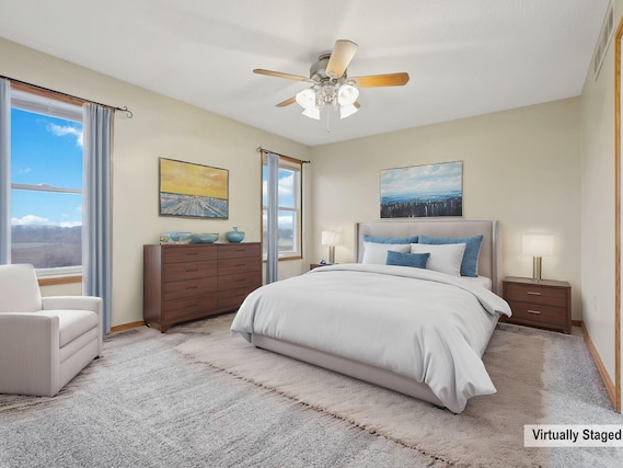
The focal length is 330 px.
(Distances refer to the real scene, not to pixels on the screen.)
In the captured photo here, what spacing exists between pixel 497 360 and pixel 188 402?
8.21 feet

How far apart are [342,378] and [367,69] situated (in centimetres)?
281

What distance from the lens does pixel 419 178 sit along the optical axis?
16.2 ft

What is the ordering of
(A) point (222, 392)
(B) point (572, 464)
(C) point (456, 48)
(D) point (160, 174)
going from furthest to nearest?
(D) point (160, 174) → (C) point (456, 48) → (A) point (222, 392) → (B) point (572, 464)

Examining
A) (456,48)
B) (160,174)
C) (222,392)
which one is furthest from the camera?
(160,174)

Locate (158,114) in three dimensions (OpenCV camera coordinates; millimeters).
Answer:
(-1821, -1415, 3813)

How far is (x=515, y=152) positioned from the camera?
14.0ft

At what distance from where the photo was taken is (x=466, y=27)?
2.59 meters

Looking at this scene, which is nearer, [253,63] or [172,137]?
[253,63]

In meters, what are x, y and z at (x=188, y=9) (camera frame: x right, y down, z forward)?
(-0.90, -1.64, 2.35)

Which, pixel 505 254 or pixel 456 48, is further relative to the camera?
pixel 505 254

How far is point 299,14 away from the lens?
2401 mm

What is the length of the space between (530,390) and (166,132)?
169 inches

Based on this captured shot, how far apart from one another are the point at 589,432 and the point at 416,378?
91 cm

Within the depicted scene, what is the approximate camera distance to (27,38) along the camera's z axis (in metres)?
2.70

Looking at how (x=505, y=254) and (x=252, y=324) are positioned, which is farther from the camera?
(x=505, y=254)

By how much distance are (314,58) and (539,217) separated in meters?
3.29

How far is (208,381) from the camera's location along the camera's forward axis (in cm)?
236

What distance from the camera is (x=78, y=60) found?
306 cm

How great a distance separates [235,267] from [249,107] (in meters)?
2.10

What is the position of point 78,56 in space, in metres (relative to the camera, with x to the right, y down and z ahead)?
(-2.18, -1.66, 2.97)

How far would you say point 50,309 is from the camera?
2566 millimetres

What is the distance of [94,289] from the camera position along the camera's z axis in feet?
10.5
